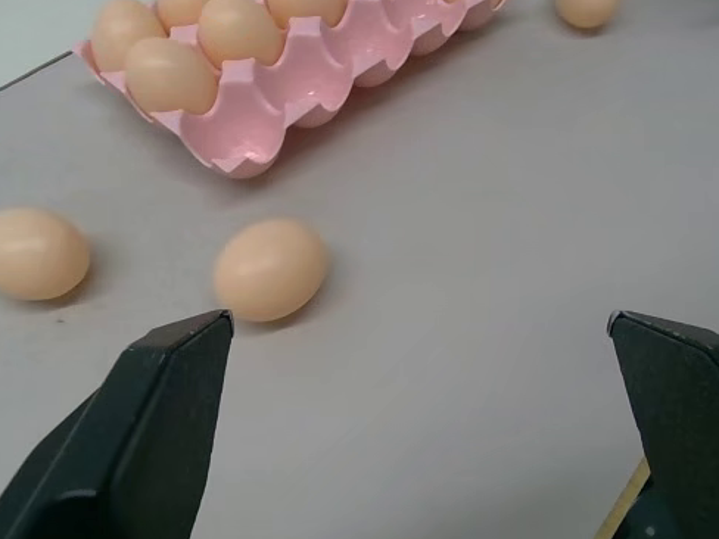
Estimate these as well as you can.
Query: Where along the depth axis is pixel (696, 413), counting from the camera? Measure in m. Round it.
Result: 0.08 meters
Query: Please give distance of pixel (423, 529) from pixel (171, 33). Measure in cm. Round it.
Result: 27 centimeters
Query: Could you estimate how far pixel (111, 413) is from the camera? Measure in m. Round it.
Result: 0.07 meters
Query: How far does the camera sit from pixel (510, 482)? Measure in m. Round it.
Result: 0.20 meters
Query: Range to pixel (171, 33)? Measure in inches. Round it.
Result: 12 inches
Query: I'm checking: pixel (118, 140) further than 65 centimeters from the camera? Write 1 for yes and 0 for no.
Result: 0
